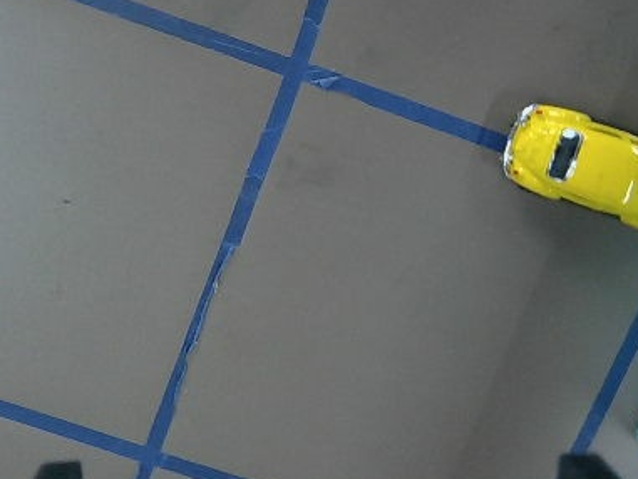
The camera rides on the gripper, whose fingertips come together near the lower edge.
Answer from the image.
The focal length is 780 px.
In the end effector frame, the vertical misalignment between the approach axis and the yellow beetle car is 2.0 inches up.
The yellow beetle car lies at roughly 15.4 inches from the camera.
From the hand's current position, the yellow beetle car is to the right.
